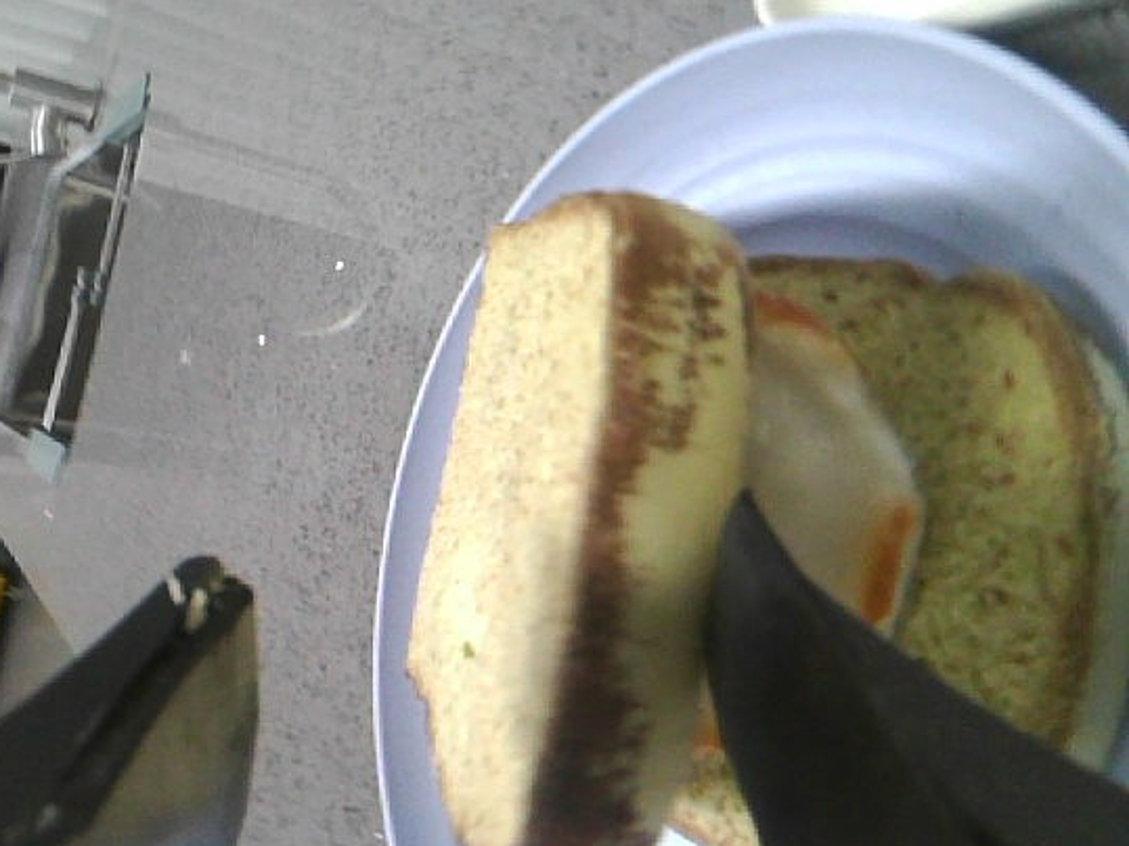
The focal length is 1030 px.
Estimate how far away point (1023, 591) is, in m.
0.15
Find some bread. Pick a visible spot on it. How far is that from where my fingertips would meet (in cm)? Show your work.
Where the fingertips would meet: at (478, 625), depth ≈ 11.7 cm
Bread: at (983, 382), depth ≈ 15.7 cm
Ahead = object depth - fingertip depth = 15.7 - 11.7 = 4.0 cm
Right of the fingertips ≈ 7.7 cm
Down from the fingertips ≈ -2.6 cm
Total distance = √(ahead² + right² + down²) = √(4.0² + 7.7² + (-2.6)²) = 9.1 cm
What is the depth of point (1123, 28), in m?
0.17
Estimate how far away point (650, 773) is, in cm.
11.8
